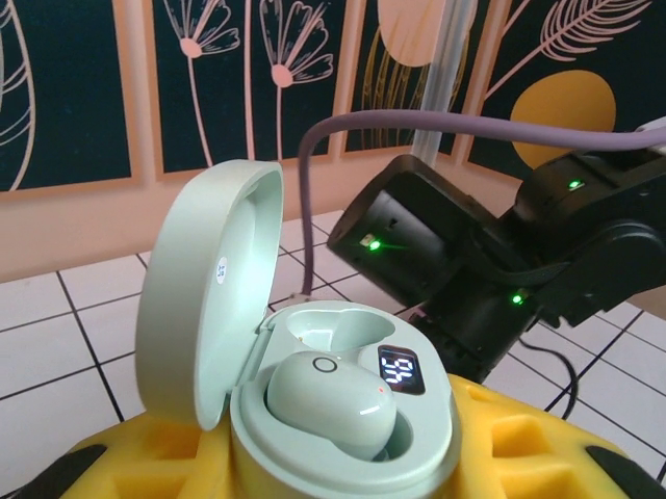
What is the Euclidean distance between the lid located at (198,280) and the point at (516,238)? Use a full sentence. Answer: Between the lid located at (198,280) and the point at (516,238), the distance is 22.0 cm.
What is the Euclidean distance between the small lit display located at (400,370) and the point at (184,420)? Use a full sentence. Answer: Between the small lit display located at (400,370) and the point at (184,420), the distance is 4.0 cm.
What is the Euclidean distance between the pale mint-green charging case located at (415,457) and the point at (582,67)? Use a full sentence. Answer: Between the pale mint-green charging case located at (415,457) and the point at (582,67), the distance is 82.1 cm.
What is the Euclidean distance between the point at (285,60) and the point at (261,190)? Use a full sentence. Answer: Between the point at (285,60) and the point at (261,190), the distance is 61.0 cm.
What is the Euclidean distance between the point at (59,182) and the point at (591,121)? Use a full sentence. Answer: Between the point at (59,182) and the point at (591,121), the distance is 80.9 cm.
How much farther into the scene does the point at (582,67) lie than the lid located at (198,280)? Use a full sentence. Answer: The difference in camera distance, the point at (582,67) minus the lid located at (198,280), is 63.1 cm.
